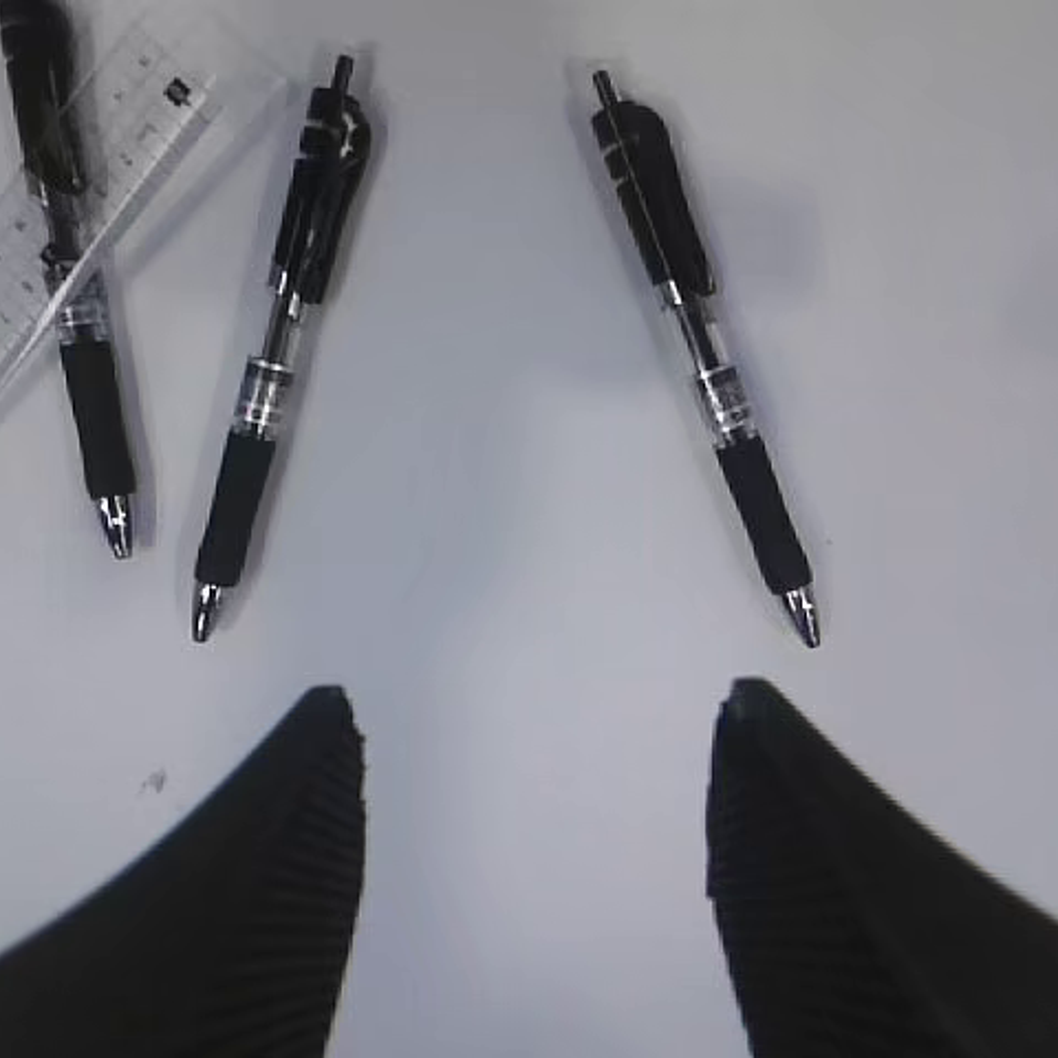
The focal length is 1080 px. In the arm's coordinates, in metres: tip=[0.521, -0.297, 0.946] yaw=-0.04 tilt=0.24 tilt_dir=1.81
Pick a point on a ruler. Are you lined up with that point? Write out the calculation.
Ruler: pixel (144, 109)
Where the gripper would land: (557, 471)
Error right in the image: about -0.097 m
Error up in the image: about 0.086 m
Image right, in the arm's axes = (cos(yaw), sin(yaw)) = (cos(-0.04), sin(-0.04)) = (0.999, -0.040)
Image up, in the arm's axes = (-sin(yaw), cos(yaw)) = (0.040, 0.999)
Move = error right * image right + error up * image up = -0.097 * (0.999, -0.040) + 0.086 * (0.040, 0.999) = (-0.093, 0.090) m
Goal = tip + move = (0.521, -0.297) + (-0.093, 0.090) = (0.428, -0.207) m
Length of the move = sqrt((-0.093)^2 + 0.090^2) = 0.129 m
Lined up (within 0.02 m)? 0.129 >= 0.02, so no
